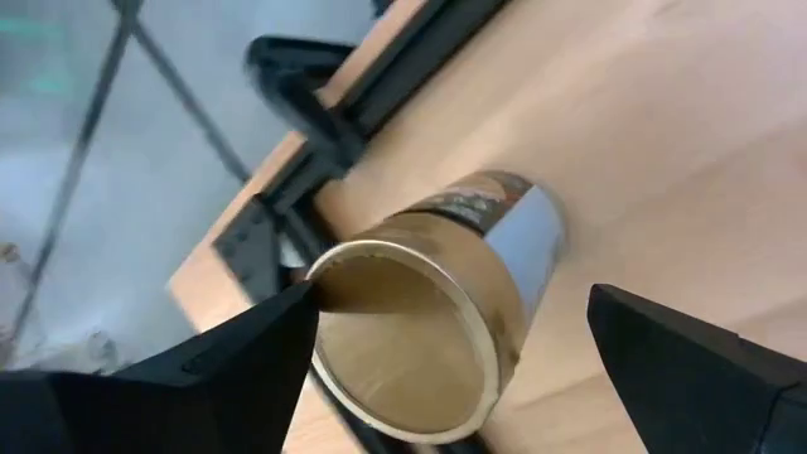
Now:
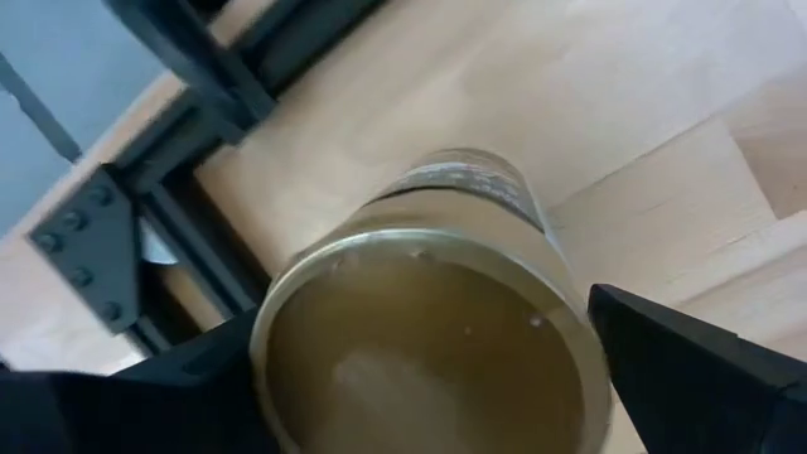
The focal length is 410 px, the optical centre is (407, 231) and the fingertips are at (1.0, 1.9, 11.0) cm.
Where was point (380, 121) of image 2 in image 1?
[450, 152]
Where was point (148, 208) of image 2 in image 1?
[283, 226]
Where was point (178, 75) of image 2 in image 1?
[299, 132]
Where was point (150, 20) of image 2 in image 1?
[281, 97]
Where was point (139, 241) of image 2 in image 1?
[277, 250]
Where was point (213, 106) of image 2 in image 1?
[323, 153]
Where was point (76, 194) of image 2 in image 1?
[239, 216]
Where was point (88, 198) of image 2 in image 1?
[246, 219]
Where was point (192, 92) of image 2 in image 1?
[309, 143]
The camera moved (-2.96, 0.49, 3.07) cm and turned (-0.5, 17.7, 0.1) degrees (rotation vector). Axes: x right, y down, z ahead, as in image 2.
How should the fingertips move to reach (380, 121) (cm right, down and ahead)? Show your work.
In image 1: (450, 152)
Lens distortion: small
Without the rotation = (450, 152) rotated by (0.5, -17.7, -0.1) degrees = (322, 147)
Parallax in x = 322 − 380 = -58 px
Pixels from centre = 322 − 407 = -85 px
Depth = (focal length × move right − pixels from centre × move ahead) ÷ parallax = (410 × (-2.96) − (-85) × 3.07) ÷ (-58) = (-1213.6 − (-260.95)) ÷ (-58) = -952.65 ÷ (-58) = 16.4 cm
Right of the camera = (x − centre x) × depth ÷ focal length = (380 − 407) × 16.4 ÷ 410 = -1.1 cm
Down from the camera = (y − centre y) × depth ÷ focal length = (121 − 231) × 16.4 ÷ 410 = -4.4 cm
From the fingertips = (right, down, depth) − fingertips = (-1.1, -4.4, 16.4) − (1.0, 1.9, 11.0) = (-2.1, -6.3, 5.4) cm
Between the fingers? no
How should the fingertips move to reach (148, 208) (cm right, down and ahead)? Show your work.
In image 1: (283, 226)
Lens distortion: small, but there's too little parallax to triangulate reliably
Depth by eye ≈ 17.5 cm
Right of the camera = (x − centre x) × depth ÷ focal length = (148 − 407) × 17.5 ÷ 410 = -11.1 cm
Down from the camera = (y − centre y) × depth ÷ focal length = (208 − 231) × 17.5 ÷ 410 = -1.0 cm
From the fingertips = (right, down, depth) − fingertips = (-11.1, -1.0, 17.5) − (1.0, 1.9, 11.0) = (-12.1, -2.9, 6.5) cm
Between the fingers? no
